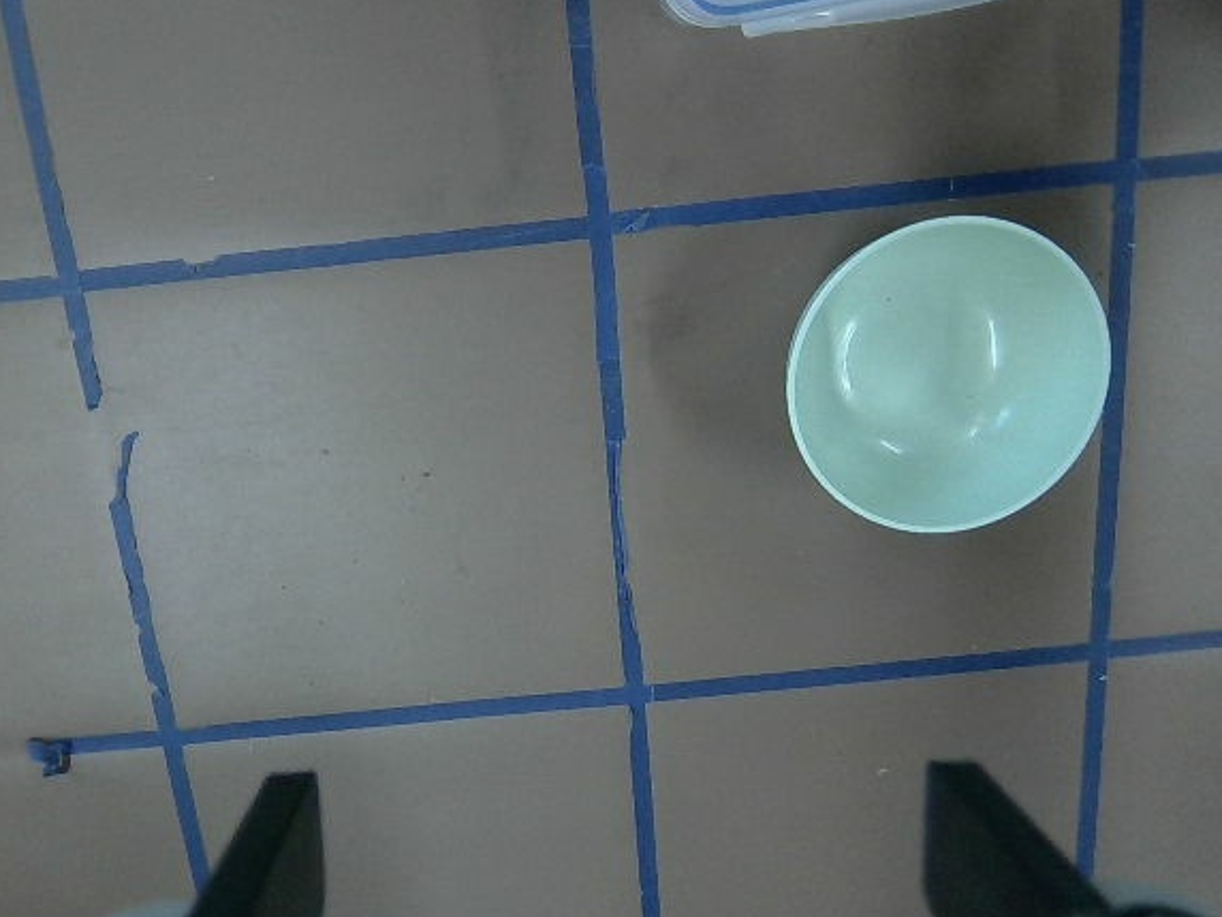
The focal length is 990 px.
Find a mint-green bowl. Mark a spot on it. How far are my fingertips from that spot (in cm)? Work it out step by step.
Where the fingertips would meet: at (615, 787), depth ≈ 16.0 cm
Mint-green bowl: at (949, 353), depth ≈ 46.2 cm
Forward = object depth - fingertip depth = 46.2 - 16.0 = 30.2 cm
Right of the fingertips ≈ 17.7 cm
Down from the fingertips ≈ -9.3 cm
Distance = sqrt(forward^2 + right^2 + down^2) = sqrt(30.2^2 + 17.7^2 + (-9.3)^2) = 36.2 cm
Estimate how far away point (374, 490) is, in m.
0.489
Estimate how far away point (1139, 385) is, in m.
0.475
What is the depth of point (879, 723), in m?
0.524
